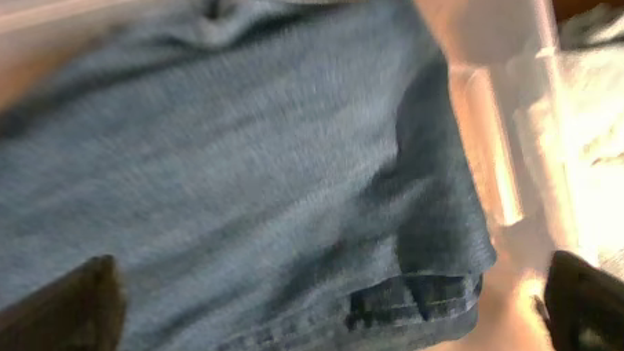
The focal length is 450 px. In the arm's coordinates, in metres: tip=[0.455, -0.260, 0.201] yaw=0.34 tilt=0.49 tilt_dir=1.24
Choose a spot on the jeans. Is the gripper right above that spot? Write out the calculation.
Jeans: at (230, 153)
Spot straight below the gripper: (250, 164)
Gap right in the picture ~ -0.011 m
Gap up in the picture ~ 0.006 m
Picture right, in the arm's axes = (cos(yaw), sin(yaw)) = (cos(0.34), sin(0.34)) = (0.943, 0.333)
Picture up, in the arm's axes = (-sin(yaw), cos(yaw)) = (-0.333, 0.943)
Move = gap right * picture right + gap up * picture up = -0.011 * (0.943, 0.333) + 0.006 * (-0.333, 0.943) = (-0.012, 0.002) m
Target = tip + move = (0.455, -0.260) + (-0.012, 0.002) = (0.443, -0.258) m
Distance to move = sqrt((-0.012)**2 + 0.002**2) = 0.012 m
Lined up (within 0.02 m)? 0.012 < 0.02, so yes
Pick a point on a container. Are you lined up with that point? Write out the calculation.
Container: at (3, 7)
Spot straight below the gripper: (250, 164)
Gap right in the picture ~ -0.106 m
Gap up in the picture ~ 0.073 m
Picture right, in the arm's axes = (cos(yaw), sin(yaw)) = (cos(0.34), sin(0.34)) = (0.943, 0.333)
Picture up, in the arm's axes = (-sin(yaw), cos(yaw)) = (-0.333, 0.943)
Move = gap right * picture right + gap up * picture up = -0.106 * (0.943, 0.333) + 0.073 * (-0.333, 0.943) = (-0.124, 0.034) m
Target = tip + move = (0.455, -0.260) + (-0.124, 0.034) = (0.331, -0.226) m
Distance to move = sqrt((-0.124)**2 + 0.034**2) = 0.129 m
Lined up (within 0.02 m)? 0.129 >= 0.02, so no
